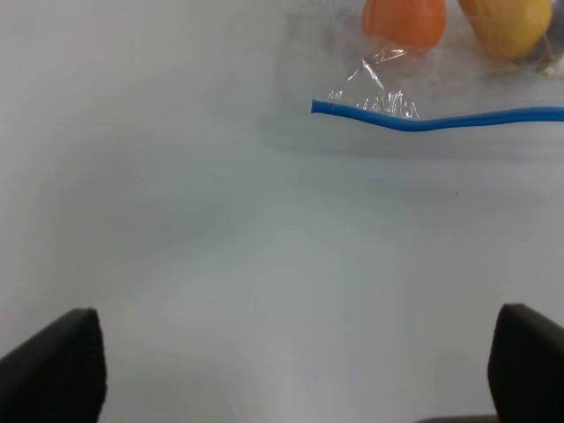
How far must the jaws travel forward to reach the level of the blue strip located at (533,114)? ~382 millimetres
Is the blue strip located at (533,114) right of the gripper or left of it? right
